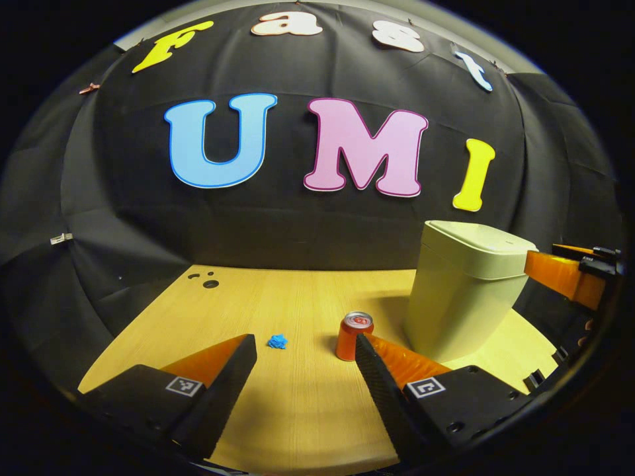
A string stretched from the surface at column 419, row 277 to the surface at column 245, row 117 would measure 62.6 centimetres.
In the real scene, the surface at column 352, row 217 and the surface at column 149, row 228 are separated by 68.5 centimetres, point to point.
In this image, the depth of the surface at column 245, row 117 is roughly 47.0 centimetres.
The surface at column 352, row 217 is at a depth of 63.4 centimetres.
